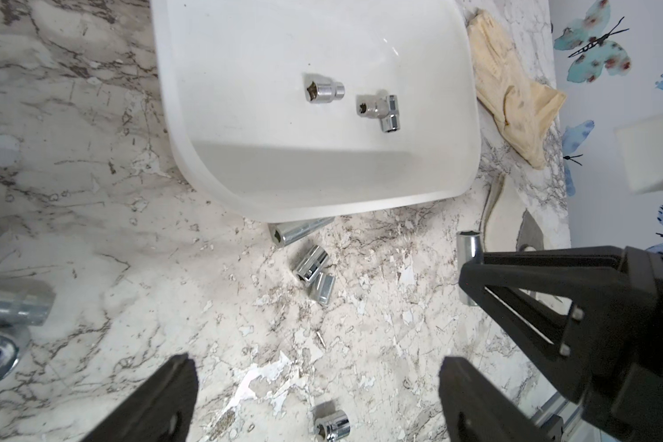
[INFO] fingertips → the short socket at (331, 429): 15.5 cm.
